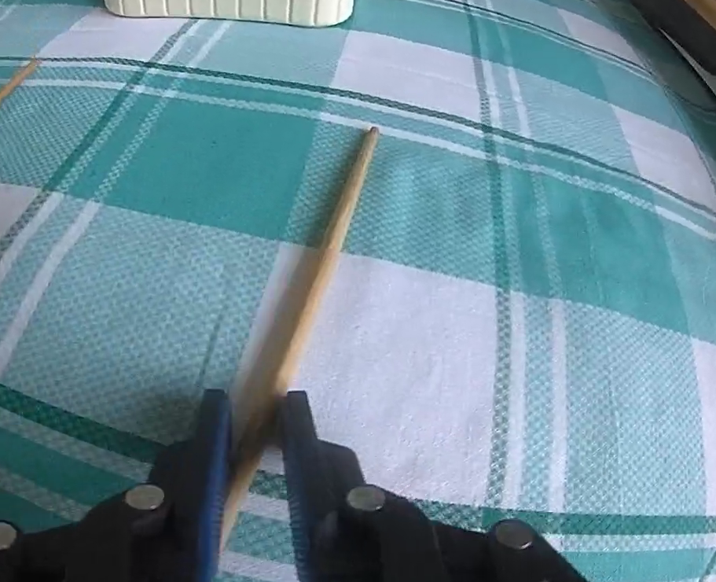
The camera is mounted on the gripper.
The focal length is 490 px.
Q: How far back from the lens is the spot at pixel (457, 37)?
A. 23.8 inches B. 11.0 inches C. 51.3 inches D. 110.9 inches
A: B.
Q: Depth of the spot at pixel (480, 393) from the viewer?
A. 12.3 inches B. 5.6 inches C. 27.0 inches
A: B.
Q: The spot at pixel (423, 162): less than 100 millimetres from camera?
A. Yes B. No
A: B.
